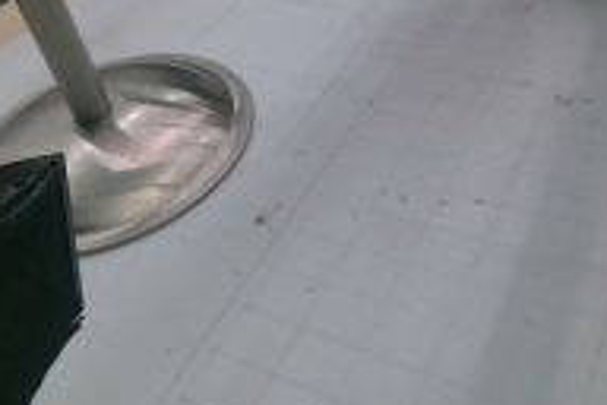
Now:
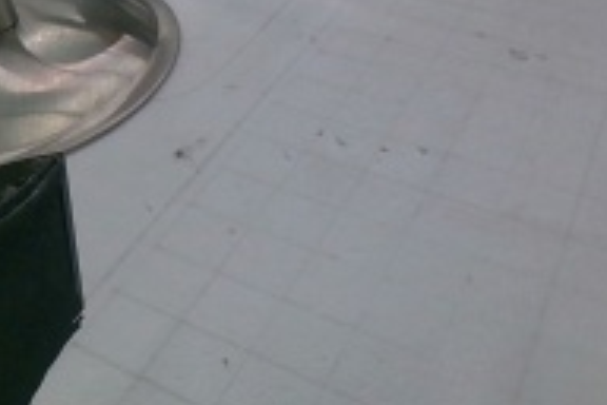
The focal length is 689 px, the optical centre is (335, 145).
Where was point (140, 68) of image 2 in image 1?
[221, 139]
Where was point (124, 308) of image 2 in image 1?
[224, 364]
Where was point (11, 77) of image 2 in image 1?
[110, 157]
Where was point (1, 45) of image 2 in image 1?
[99, 129]
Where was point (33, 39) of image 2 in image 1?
[126, 120]
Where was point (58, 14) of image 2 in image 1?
[145, 95]
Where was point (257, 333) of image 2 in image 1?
[340, 382]
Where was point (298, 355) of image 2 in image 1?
[378, 400]
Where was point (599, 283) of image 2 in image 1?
out of view
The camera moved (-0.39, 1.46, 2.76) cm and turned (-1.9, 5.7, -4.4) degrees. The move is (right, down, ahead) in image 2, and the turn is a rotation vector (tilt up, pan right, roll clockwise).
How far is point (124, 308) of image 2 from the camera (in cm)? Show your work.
In image 1: (224, 364)
Lens distortion: small
Without the rotation = (224, 364) rotated by (1.9, -5.7, 4.4) degrees = (138, 332)
Shift in y = 332 - 308 = 24 px
Pixels from centre = 332 - 145 = 187 px
Depth = (focal length * move down - pixels from centre * move ahead) / shift = (689 * 1.46 - 187 * 2.76) / 24 = (1005.94 - 516.12) / 24 = 489.82 / 24 = 20.4 cm
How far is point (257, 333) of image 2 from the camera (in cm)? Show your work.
In image 1: (340, 382)
Lens distortion: small
Without the rotation = (340, 382) rotated by (1.9, -5.7, 4.4) degrees = (254, 355)
Shift in y = 355 - 333 = 22 px
Pixels from centre = 355 - 145 = 210 px
Depth = (focal length * move down - pixels from centre * move ahead) / shift = (689 * 1.46 - 210 * 2.76) / 22 = (1005.94 - 579.6) / 22 = 426.34 / 22 = 19.4 cm
